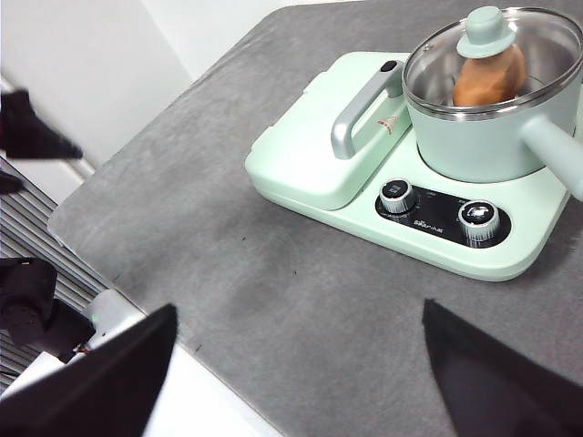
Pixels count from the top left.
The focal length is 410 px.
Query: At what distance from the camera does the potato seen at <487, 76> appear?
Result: About 0.376 meters.
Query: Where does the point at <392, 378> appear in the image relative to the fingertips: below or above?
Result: Below.
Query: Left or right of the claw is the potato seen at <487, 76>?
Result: Right.
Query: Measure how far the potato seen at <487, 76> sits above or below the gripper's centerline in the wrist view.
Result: Up: 0.056 meters.
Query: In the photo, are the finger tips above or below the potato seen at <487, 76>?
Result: Below.
